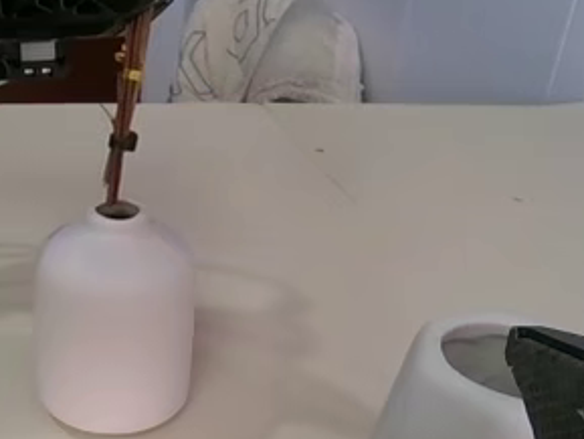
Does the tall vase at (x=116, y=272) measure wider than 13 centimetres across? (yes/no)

no

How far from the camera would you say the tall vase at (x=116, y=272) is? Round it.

34 centimetres

